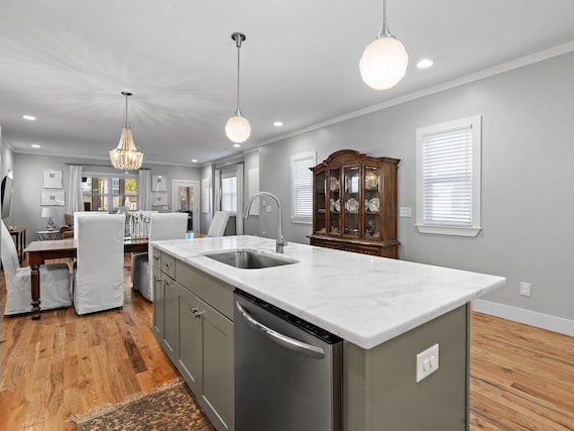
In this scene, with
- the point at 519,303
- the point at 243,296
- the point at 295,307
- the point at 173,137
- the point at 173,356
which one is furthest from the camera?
the point at 173,137

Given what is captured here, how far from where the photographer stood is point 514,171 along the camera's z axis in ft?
9.98

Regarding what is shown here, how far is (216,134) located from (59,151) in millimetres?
4625

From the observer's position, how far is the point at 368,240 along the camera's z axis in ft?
13.1

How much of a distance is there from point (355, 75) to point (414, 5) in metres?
1.20

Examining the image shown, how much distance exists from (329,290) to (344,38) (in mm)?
2335

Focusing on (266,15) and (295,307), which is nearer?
(295,307)

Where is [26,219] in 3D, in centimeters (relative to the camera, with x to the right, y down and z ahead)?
(-629, 10, 783)

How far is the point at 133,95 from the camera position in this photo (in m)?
4.00

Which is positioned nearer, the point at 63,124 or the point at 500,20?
the point at 500,20

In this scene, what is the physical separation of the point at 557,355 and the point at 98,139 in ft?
25.5

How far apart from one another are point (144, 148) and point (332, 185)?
5.29 meters

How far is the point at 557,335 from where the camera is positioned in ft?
9.06

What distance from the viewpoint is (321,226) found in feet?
15.7

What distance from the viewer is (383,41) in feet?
5.08

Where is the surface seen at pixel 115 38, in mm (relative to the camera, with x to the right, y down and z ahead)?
(-1420, -1463, 2666)

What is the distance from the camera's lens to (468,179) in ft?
11.1

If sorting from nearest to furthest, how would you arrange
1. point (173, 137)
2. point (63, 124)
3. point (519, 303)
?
1. point (519, 303)
2. point (63, 124)
3. point (173, 137)

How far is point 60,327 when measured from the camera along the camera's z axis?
3171 millimetres

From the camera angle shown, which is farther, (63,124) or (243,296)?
(63,124)

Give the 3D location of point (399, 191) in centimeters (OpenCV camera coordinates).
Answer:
(145, -31, 405)

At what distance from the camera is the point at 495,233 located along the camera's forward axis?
3184 mm

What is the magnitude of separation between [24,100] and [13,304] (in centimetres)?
257
